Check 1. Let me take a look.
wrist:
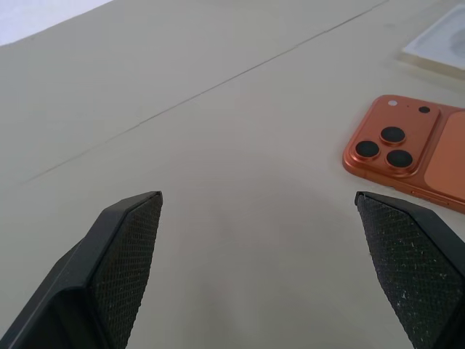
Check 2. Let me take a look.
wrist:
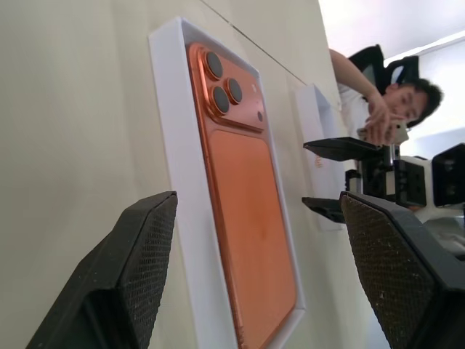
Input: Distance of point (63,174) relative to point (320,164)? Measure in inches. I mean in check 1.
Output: 8.9
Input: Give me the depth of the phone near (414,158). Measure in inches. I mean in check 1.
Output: 6.9
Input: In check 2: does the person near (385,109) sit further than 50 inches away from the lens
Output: No.
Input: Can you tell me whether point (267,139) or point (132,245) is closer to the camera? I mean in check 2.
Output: point (132,245)
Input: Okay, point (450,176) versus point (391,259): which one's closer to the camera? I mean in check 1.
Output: point (391,259)
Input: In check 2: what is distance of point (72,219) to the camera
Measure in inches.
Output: 3.9
